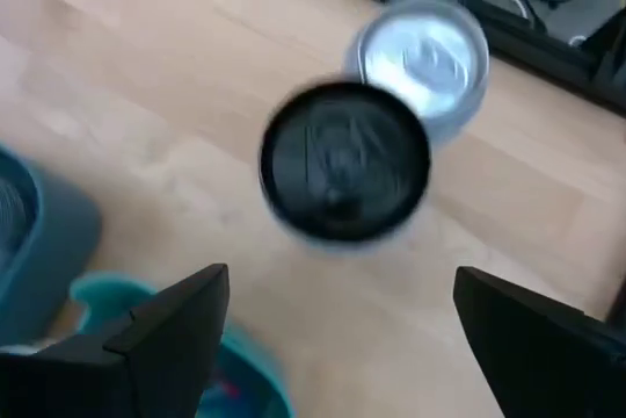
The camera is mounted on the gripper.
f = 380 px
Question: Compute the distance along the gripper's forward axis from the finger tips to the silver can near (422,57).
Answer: 7.2 cm

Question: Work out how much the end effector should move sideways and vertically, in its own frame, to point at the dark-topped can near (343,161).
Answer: right 0.1 cm; up 2.8 cm

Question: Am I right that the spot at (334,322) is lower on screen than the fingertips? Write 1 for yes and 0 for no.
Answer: 1

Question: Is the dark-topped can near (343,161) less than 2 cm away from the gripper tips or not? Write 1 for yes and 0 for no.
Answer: 0

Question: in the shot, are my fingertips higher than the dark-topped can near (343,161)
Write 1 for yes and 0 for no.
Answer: 0

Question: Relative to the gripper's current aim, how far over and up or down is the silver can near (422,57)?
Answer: right 3.7 cm; up 6.1 cm

